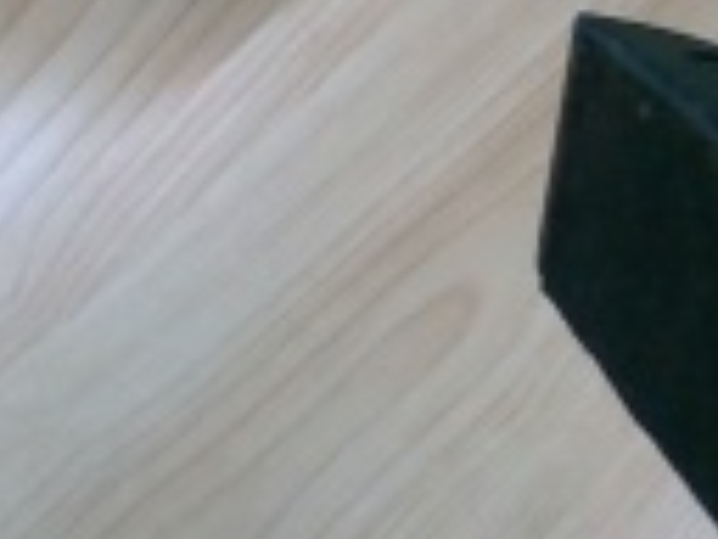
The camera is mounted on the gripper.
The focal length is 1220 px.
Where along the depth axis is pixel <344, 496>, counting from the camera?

20.8cm

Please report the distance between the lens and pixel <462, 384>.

22.1cm

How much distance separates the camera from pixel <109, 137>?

23.1cm

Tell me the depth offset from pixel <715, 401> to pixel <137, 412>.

11.5cm

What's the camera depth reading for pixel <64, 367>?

20.9cm

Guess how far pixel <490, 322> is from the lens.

22.7cm

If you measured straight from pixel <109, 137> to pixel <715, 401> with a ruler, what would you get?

15.9cm

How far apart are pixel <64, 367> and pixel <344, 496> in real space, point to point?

5.1cm

